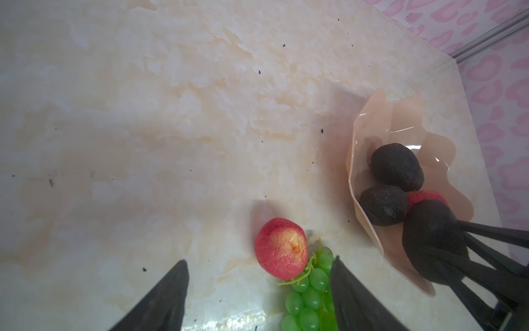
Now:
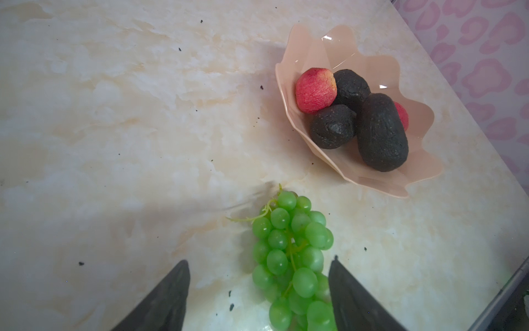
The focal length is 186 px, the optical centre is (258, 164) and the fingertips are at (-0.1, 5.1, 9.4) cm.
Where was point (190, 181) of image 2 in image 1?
[244, 212]
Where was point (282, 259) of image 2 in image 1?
[315, 322]
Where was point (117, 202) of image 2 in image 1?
[181, 218]
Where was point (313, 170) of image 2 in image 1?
[347, 228]
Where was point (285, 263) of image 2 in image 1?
[317, 326]
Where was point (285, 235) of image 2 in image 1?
[320, 297]
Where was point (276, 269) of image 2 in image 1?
[307, 328]
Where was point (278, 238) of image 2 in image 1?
[314, 298]
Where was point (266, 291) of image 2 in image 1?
out of view
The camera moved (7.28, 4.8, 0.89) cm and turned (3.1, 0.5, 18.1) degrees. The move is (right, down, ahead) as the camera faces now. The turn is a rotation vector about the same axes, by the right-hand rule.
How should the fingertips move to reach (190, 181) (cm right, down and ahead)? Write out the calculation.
Match in image 1: (244, 212)
Lens distortion: small
Corrected for the turn = (244, 212) rotated by (-3.1, -0.5, -18.1) degrees = (260, 225)
Shift in x = 260 − 190 = 70 px
Pixels from centre = 260 − 258 = 2 px
Depth = (focal length × move right − pixels from centre × move ahead) ÷ shift = (186 × 7.28 − 2 × 0.89) ÷ 70 = (1354.08 − 1.78) ÷ 70 = 1352.3 ÷ 70 = 19.3 cm
Right of the camera ≈ -7.1 cm
Down from the camera ≈ 1.6 cm
Offset = (right, down, depth) − fingertips = (-7.1, 1.6, 19.3) − (-0.1, 5.1, 9.4) = (-7.0, -3.5, 9.9) cm
Between the fingers? no
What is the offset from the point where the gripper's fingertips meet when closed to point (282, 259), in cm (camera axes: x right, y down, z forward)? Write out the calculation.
Match in image 1: (315, 322)
Lens distortion: small
Corrected for the turn = (315, 322) rotated by (-3.1, -0.5, -18.1) degrees = (366, 312)
Shift in x = 366 − 282 = 84 px
Pixels from centre = 366 − 258 = 108 px
Depth = (focal length × move right − pixels from centre × move ahead) ÷ shift = (186 × 7.28 − 108 × 0.89) ÷ 84 = (1354.08 − 96.12) ÷ 84 = 1257.96 ÷ 84 = 15.0 cm
Right of the camera ≈ 1.9 cm
Down from the camera ≈ 7.1 cm
Offset = (right, down, depth) − fingertips = (1.9, 7.1, 15.0) − (-0.1, 5.1, 9.4) = (2.0, 2.0, 5.6) cm
Between the fingers? no
